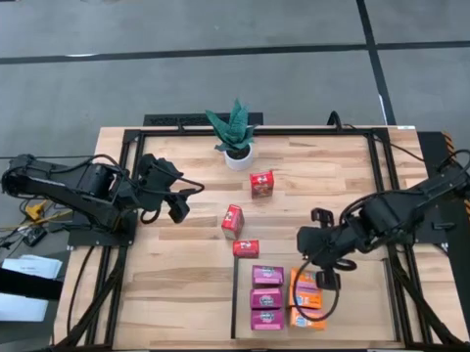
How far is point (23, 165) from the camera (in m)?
0.649
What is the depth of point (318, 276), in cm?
64.4
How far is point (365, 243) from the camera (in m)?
0.559
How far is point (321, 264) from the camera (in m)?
0.667
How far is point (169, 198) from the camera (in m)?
0.738
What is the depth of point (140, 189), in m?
0.598
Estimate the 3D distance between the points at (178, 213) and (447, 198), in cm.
60.6
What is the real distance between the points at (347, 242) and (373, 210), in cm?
7.4
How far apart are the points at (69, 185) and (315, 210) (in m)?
0.522
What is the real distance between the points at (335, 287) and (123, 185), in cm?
47.7
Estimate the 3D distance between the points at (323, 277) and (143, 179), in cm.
44.2
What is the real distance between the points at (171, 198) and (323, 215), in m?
0.357
